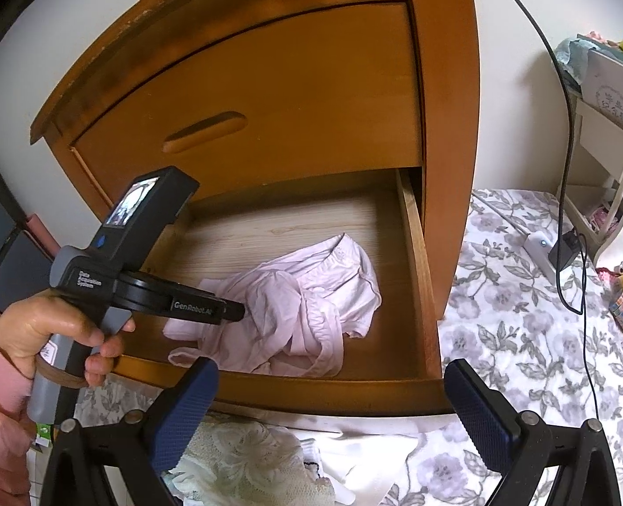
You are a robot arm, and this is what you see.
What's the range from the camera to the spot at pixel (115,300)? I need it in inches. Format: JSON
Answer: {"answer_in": 5.1}
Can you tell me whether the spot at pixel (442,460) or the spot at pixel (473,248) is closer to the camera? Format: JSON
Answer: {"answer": "spot at pixel (442,460)"}
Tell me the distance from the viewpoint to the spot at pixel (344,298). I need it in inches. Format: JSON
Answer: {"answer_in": 10.3}
